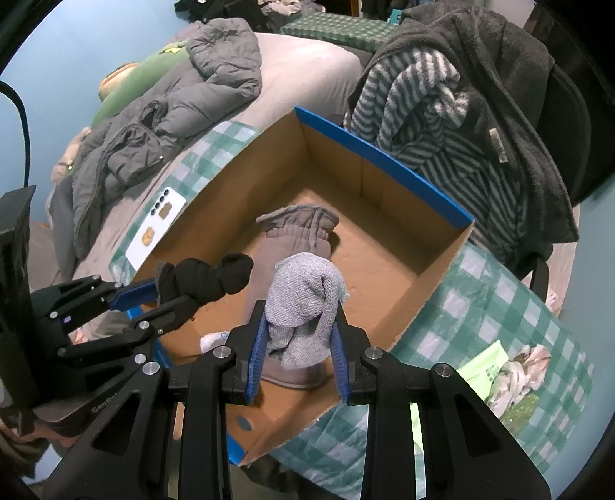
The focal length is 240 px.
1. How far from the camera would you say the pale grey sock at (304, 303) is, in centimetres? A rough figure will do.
The depth is 10 cm.
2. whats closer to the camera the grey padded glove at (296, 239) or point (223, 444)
That would be point (223, 444).
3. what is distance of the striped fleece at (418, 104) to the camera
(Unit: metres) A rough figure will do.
0.30 m.
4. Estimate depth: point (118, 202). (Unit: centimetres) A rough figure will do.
Point (118, 202) sits about 81 cm away.
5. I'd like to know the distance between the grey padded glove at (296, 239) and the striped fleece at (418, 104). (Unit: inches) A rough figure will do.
roughly 12 in
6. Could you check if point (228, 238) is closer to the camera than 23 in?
yes
